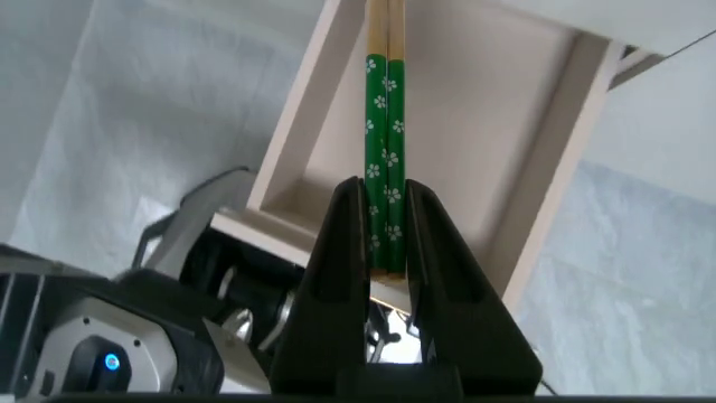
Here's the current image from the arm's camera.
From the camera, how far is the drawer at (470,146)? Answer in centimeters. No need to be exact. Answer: 58 centimeters
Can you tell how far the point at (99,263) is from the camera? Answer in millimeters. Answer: 1151 millimeters
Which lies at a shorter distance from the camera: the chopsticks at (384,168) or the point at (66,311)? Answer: the chopsticks at (384,168)
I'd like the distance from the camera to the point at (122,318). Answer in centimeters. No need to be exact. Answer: 29 centimeters
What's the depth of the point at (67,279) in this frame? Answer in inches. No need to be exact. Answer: 12 inches
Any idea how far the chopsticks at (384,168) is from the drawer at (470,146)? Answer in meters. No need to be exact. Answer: 0.48 meters
